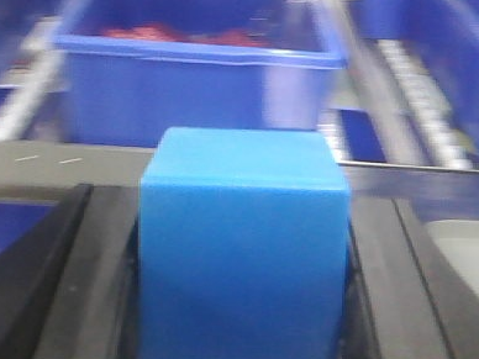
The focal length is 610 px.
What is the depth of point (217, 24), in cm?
119.0
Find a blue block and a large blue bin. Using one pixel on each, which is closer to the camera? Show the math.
Blue block: pixel (246, 207), depth ≈ 9.8 cm
Large blue bin: pixel (133, 88), depth ≈ 75.6 cm
Depths: 9.8 < 75.6
Closer to the camera: blue block
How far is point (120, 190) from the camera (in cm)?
11.4
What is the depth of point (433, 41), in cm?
105.8
